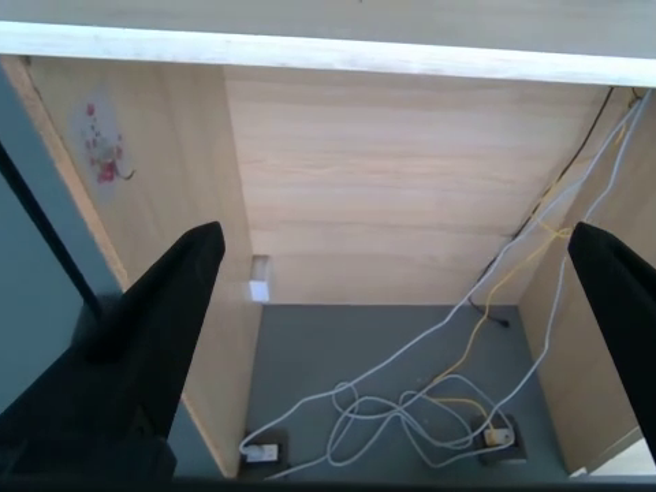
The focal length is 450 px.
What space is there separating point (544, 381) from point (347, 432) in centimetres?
50.9

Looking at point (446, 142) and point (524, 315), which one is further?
point (524, 315)

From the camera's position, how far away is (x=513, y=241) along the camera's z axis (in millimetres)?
1064

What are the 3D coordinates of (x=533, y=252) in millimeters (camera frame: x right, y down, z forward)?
(518, 18, 1093)

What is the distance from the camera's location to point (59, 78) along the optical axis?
1.131ft

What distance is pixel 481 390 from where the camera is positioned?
3.594ft

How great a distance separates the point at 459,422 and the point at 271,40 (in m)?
1.017

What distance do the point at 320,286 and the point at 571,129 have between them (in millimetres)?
694

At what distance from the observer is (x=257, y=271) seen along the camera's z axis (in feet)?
3.546

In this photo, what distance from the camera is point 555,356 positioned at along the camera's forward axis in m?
1.031

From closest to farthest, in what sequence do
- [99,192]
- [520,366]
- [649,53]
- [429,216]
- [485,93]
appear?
[649,53] → [99,192] → [485,93] → [429,216] → [520,366]

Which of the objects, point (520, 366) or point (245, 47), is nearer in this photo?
point (245, 47)

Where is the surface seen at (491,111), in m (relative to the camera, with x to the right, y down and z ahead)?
(0.302, -0.247, 0.815)

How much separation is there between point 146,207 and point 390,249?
68.3cm

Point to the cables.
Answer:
[407, 409]

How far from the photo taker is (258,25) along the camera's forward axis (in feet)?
0.910

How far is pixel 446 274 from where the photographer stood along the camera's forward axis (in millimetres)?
1161

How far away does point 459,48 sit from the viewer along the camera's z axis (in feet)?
0.882
